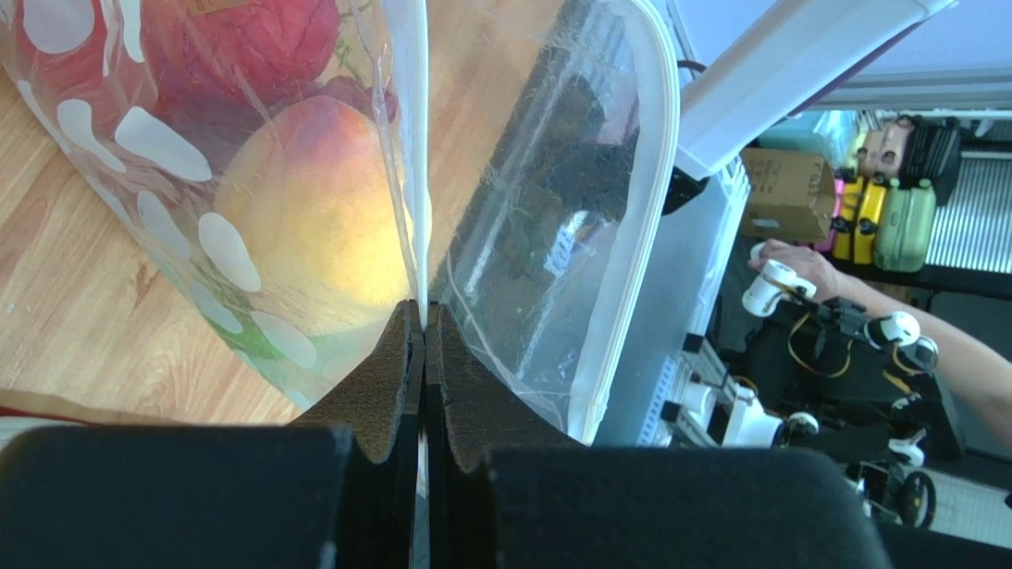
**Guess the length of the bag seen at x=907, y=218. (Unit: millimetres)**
492 millimetres

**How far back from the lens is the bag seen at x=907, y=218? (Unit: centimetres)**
346.7 centimetres

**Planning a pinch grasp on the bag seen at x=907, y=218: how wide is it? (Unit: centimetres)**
28.8 centimetres

